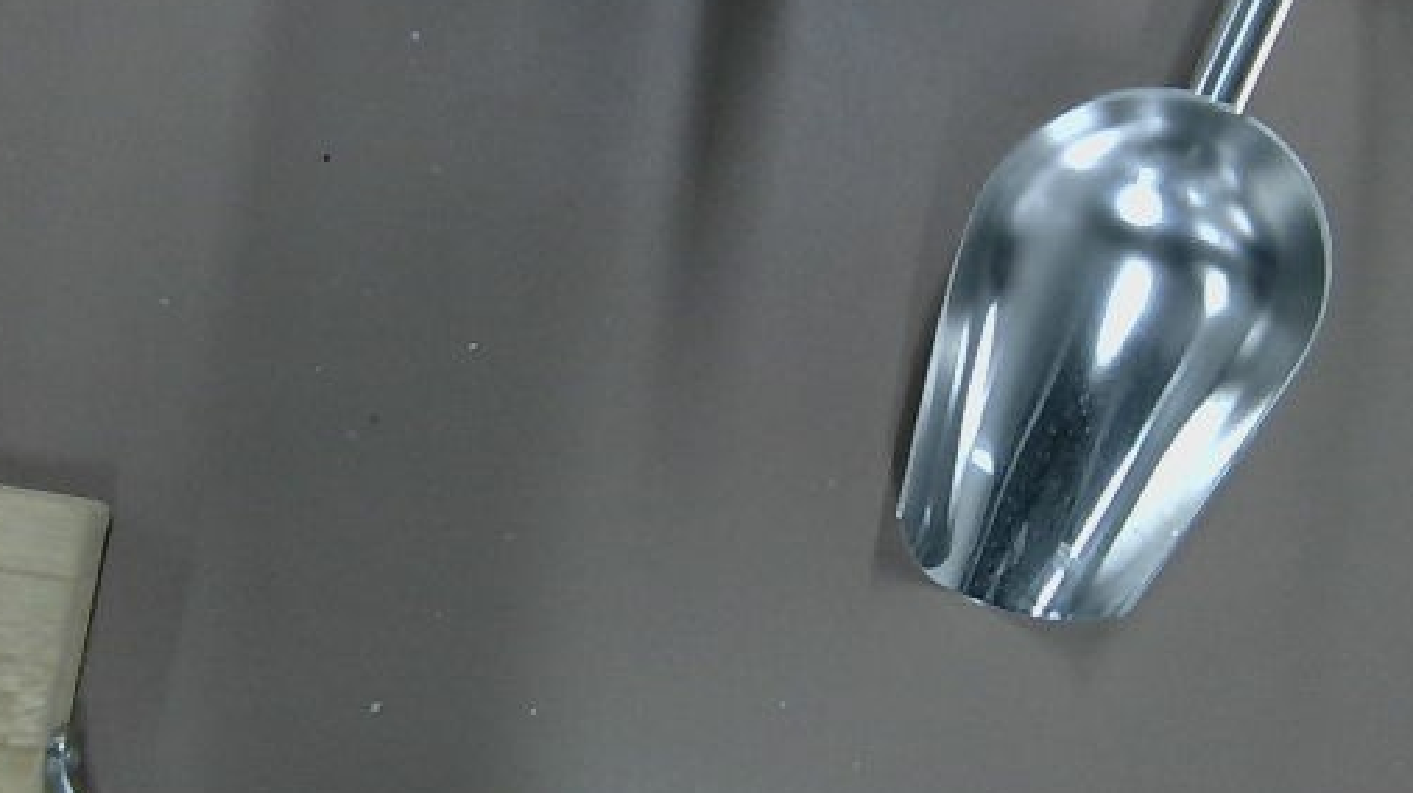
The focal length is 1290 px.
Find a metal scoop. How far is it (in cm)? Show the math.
Location: (1137, 288)
Edges: (1061, 118), (1325, 300)
Size in the image = √((1325 − 1061)² + (300 − 118)²) = 321 px
True size ≈ 8.3 cm
Distance = focal length × true size ÷ size in the image = 1290 × 8.3 ÷ 321 = 33.4 cm
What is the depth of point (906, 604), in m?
0.361
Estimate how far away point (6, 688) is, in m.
0.333
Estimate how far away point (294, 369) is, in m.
0.355
